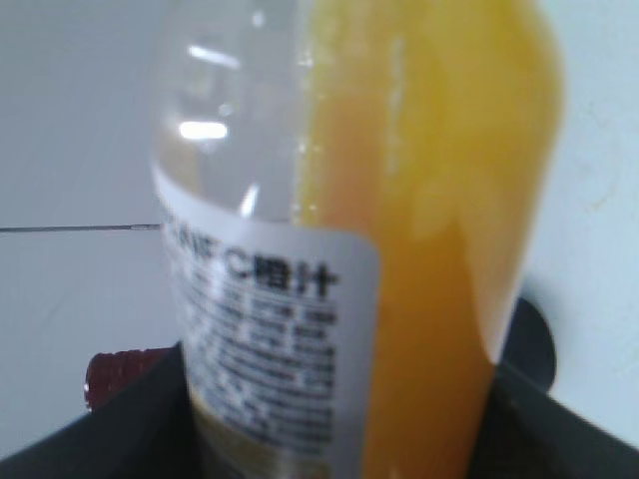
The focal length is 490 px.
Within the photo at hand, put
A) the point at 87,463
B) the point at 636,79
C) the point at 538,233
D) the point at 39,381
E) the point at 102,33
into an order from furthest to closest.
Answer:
the point at 39,381
the point at 102,33
the point at 538,233
the point at 636,79
the point at 87,463

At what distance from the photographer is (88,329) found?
1.277ft

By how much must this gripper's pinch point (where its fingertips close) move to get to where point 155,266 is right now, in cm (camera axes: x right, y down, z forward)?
(-13.0, 0.2, 26.2)

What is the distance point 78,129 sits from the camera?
1.195 feet

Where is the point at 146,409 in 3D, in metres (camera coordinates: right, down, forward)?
(-0.028, 0.030, 0.079)

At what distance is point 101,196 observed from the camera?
1.218 ft

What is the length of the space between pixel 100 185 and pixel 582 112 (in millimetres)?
319

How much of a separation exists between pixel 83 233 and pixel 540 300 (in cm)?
31.9

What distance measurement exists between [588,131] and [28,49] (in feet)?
1.204

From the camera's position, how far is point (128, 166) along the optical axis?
36.8 cm

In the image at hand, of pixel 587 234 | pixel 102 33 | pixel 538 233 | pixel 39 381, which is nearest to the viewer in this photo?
pixel 587 234

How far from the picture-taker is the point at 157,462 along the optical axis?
0.243 feet

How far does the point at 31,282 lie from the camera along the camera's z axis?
382 mm

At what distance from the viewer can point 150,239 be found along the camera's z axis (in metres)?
0.379

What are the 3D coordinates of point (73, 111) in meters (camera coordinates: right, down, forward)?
(-0.180, -0.082, 0.363)

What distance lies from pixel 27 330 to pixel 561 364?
37.8 cm

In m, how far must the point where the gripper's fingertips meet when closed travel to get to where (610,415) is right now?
0.163

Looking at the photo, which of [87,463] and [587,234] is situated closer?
[87,463]

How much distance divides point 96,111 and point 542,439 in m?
0.368

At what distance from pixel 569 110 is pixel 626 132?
0.120ft

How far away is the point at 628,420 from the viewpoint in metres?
0.204

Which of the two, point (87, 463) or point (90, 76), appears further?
point (90, 76)

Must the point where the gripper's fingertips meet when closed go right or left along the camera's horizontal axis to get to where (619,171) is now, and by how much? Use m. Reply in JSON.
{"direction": "right", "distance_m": 0.122}

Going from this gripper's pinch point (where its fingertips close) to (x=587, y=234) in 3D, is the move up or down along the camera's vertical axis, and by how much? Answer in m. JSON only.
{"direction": "up", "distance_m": 0.027}

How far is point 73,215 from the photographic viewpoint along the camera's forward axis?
1.226 ft

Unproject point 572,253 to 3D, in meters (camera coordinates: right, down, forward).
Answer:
(0.120, 0.015, 0.235)

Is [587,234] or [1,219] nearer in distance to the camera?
[587,234]
